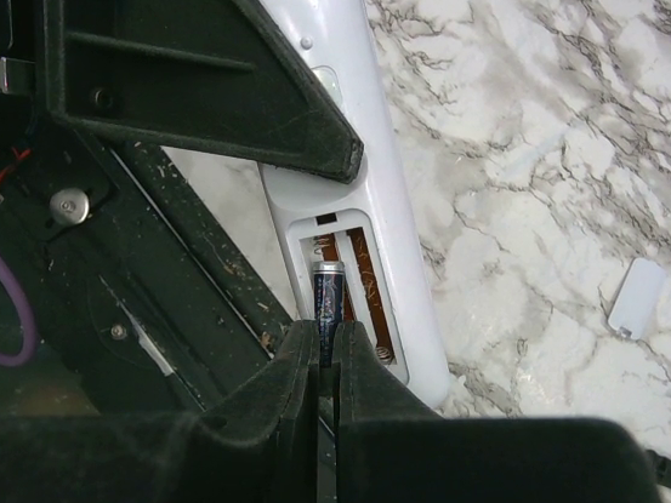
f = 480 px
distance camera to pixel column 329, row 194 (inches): 6
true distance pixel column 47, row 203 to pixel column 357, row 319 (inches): 12
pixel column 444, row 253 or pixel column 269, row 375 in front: pixel column 269, row 375
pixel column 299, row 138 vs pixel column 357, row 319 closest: pixel column 299, row 138
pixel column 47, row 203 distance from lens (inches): 14
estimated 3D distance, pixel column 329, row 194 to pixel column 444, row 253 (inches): 9
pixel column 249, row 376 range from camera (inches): 14
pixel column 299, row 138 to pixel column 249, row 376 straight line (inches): 10
